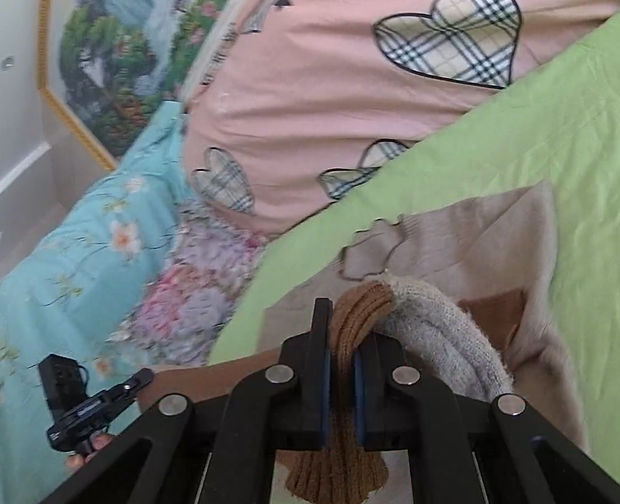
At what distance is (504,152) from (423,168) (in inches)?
5.28

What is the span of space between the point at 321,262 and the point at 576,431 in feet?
1.541

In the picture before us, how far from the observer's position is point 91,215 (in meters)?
0.751

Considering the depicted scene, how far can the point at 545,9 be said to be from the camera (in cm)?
26.1

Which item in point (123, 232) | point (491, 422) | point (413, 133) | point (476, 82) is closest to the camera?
point (491, 422)

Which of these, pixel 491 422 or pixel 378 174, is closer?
pixel 491 422

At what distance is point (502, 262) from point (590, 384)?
13.3 centimetres

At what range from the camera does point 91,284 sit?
26.81 inches

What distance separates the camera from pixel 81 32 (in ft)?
2.898

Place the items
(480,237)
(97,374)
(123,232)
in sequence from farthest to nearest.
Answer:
(123,232), (97,374), (480,237)

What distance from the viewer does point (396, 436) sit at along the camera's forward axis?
0.234 feet

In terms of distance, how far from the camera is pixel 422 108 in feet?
1.461

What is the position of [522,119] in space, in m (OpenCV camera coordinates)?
(0.244, -0.151, 0.327)

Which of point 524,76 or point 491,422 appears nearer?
point 491,422

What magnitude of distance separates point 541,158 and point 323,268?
1.191 feet

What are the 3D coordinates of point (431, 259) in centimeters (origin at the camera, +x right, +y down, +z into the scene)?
(12.5, 0.9, 34.4)

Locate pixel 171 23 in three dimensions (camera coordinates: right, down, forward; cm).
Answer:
(-39.1, -60.0, 73.7)

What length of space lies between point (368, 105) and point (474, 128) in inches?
6.39

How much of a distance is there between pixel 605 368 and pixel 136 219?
0.892 m

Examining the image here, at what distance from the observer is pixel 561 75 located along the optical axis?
287 mm

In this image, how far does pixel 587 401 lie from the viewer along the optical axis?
13.4 centimetres

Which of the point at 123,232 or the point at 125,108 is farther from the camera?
the point at 125,108

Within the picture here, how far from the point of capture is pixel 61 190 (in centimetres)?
216.5
